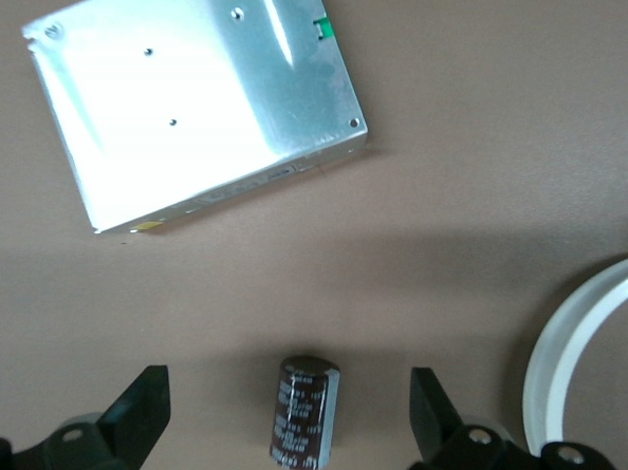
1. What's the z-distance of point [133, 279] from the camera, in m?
0.222 m
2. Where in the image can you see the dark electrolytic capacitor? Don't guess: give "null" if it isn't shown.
[305, 415]
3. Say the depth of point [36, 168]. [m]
0.224 m
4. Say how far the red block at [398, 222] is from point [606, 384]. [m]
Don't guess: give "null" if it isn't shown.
null
